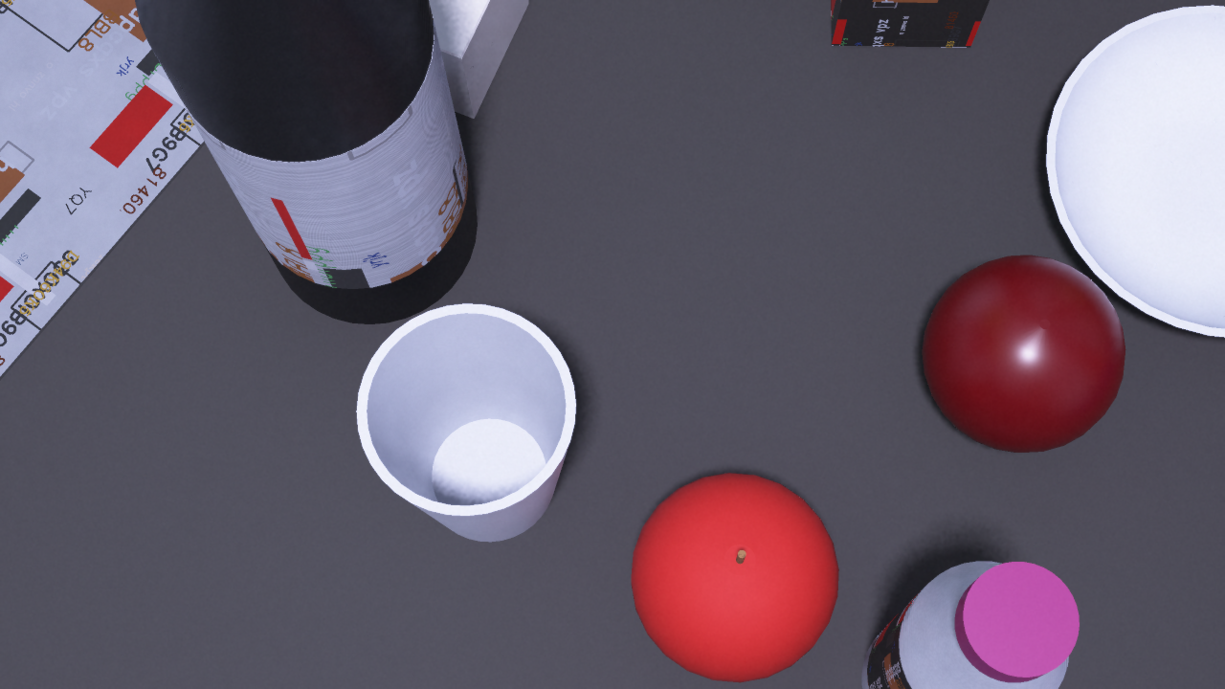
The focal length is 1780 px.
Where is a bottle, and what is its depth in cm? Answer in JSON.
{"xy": [978, 632], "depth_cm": 46.0}
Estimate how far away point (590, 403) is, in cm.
63.1
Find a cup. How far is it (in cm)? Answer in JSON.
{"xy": [469, 418], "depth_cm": 62.2}
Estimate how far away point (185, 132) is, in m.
1.603
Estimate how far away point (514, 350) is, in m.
0.561
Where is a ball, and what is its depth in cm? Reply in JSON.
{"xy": [1024, 354], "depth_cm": 56.7}
